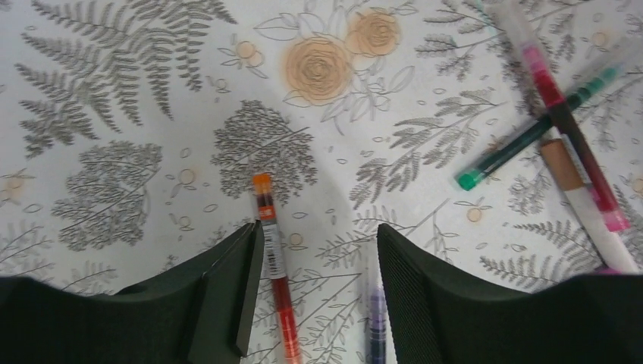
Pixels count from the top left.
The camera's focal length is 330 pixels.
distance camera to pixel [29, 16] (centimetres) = 18.5
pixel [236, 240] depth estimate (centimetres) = 11.5
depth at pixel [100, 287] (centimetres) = 18.4
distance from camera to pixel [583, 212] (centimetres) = 19.2
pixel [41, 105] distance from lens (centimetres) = 18.4
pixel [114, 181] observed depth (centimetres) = 18.5
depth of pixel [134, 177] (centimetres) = 18.6
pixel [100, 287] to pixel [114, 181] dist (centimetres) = 6.1
